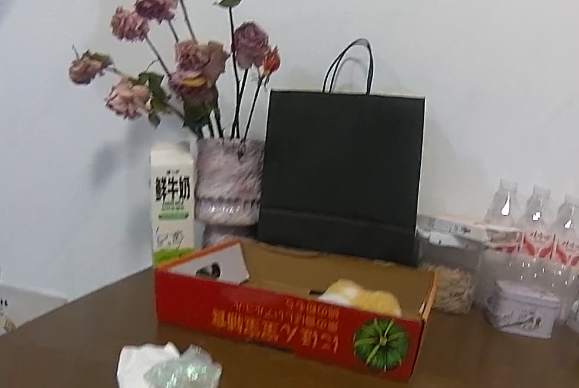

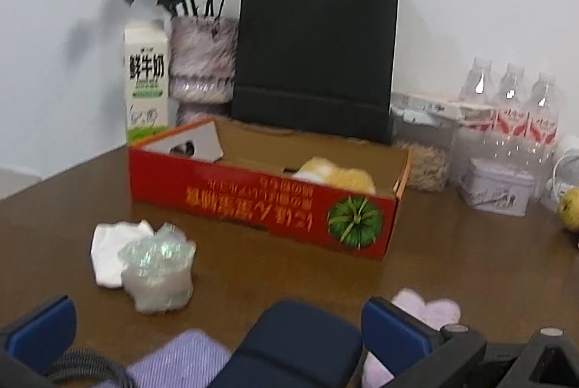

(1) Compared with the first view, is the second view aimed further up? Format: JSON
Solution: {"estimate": "no"}
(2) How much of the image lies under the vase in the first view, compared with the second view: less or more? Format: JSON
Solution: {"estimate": "less"}
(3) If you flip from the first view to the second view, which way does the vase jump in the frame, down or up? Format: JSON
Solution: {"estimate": "up"}
